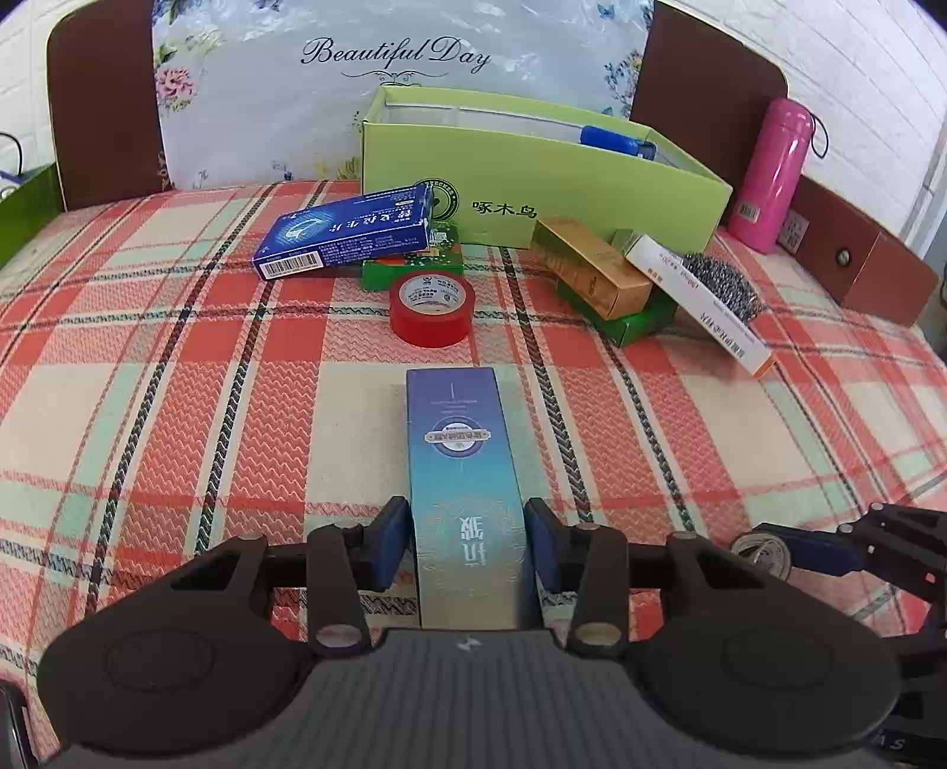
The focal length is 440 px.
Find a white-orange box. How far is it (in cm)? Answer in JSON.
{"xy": [699, 302], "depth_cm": 22.6}
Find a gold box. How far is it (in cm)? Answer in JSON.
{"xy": [592, 267], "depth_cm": 23.4}
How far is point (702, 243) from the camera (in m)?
0.309
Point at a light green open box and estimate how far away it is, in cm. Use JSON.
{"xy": [533, 178], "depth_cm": 26.5}
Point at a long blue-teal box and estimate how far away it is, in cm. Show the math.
Location: (462, 474)
Opposite edges: (411, 504), (521, 494)
Size in the image = sqrt((521 - 411)^2 + (504 - 494)^2) = 110 px
True size: about 3.6 cm
Depth = focal length * true size / size in the image = 440 * 3.6 / 110 = 14.4 cm
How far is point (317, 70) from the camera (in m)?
0.303
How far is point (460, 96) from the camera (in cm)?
34.1
